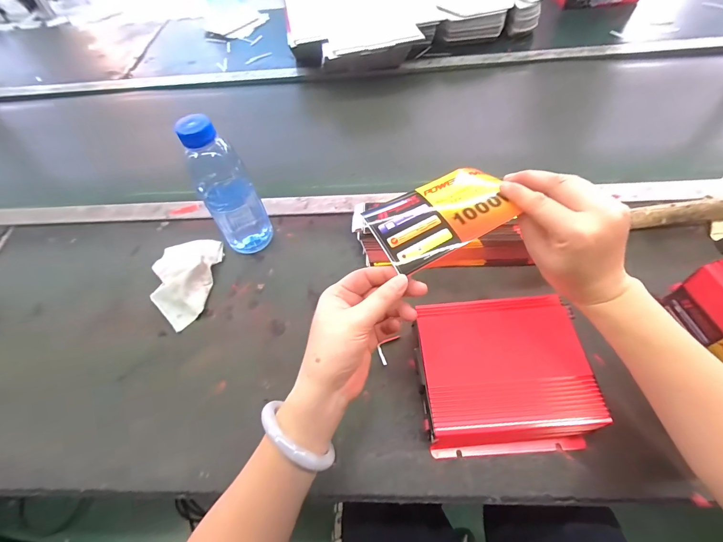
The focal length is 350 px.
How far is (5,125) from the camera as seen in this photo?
83.3 centimetres

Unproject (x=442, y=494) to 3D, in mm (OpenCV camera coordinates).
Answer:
(85, 235, 364)

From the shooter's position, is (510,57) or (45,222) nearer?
(45,222)

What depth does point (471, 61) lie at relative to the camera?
31.26 inches

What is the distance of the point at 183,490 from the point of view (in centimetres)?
38.0

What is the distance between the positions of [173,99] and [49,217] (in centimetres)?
37.4

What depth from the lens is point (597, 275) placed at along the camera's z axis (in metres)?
0.280

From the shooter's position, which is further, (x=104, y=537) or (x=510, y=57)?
(x=104, y=537)

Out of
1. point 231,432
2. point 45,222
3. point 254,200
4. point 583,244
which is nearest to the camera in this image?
point 583,244

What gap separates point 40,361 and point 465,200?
60.8 centimetres

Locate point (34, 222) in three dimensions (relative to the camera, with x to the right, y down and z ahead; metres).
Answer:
(-0.562, -0.084, 0.598)

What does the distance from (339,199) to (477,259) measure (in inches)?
9.68

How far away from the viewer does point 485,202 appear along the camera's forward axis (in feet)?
1.039

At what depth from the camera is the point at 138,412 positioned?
432mm

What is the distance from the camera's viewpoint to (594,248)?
267 millimetres

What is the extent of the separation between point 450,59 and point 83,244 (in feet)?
2.726

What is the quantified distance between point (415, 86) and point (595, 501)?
776 millimetres

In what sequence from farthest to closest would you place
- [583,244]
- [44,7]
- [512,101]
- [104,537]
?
[44,7]
[104,537]
[512,101]
[583,244]

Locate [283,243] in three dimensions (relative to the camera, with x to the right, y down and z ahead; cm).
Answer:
(-12.5, -4.5, 55.7)

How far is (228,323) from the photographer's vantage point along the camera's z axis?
1.579ft

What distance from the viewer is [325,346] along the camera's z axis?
0.277m

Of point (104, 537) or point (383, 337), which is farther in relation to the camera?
point (104, 537)

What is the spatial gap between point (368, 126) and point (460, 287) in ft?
1.627
